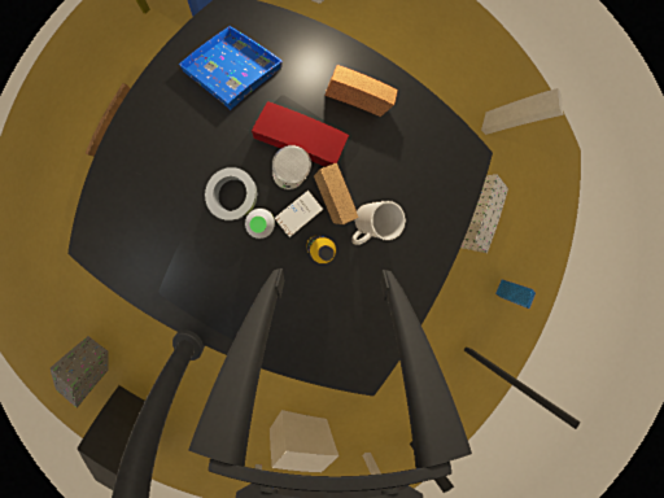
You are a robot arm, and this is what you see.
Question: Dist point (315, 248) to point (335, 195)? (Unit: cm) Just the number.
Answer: 11.6

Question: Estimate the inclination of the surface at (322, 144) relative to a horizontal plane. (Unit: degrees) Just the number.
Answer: 0

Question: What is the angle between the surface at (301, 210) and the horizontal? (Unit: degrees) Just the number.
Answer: 0

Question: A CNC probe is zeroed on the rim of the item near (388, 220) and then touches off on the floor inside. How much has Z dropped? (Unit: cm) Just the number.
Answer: 10.1

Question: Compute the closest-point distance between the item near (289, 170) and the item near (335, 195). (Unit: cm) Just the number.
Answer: 2.2

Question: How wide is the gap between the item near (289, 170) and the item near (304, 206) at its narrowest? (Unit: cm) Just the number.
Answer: 2.4

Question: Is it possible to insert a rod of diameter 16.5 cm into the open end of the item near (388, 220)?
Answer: No.

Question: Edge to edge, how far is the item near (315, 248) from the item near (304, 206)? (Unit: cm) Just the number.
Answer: 4.7

